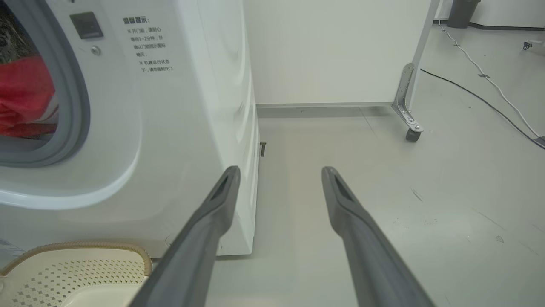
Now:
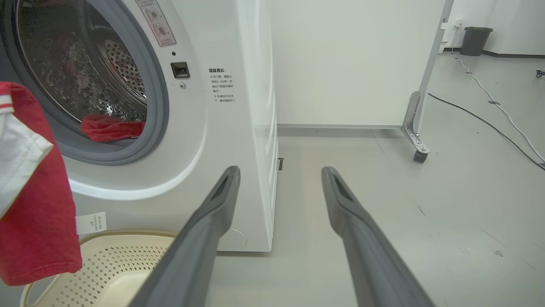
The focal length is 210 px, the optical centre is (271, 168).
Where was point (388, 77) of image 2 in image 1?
[378, 46]
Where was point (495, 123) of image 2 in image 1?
[487, 96]
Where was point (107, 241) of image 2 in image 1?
[52, 257]
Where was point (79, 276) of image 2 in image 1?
[21, 301]
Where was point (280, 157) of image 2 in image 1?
[261, 142]
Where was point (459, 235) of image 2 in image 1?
[457, 220]
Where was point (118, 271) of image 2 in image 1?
[74, 287]
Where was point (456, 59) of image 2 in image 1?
[443, 31]
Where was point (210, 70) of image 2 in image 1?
[125, 20]
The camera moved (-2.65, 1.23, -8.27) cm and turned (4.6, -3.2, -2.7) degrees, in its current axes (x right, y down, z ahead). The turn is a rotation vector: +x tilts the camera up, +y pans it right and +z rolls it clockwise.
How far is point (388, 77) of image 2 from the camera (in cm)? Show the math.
In image 1: (378, 46)
Lens distortion: small
Without the rotation = (378, 46) rotated by (-4.6, 3.2, 2.7) degrees = (394, 70)
Parallax in y = 70 - 77 = -7 px, too small to triangulate
Depth by eye ~ 77.6 cm
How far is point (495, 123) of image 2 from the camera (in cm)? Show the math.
In image 1: (487, 96)
Lens distortion: too large to triangulate
Depth by eye ~ 102.5 cm
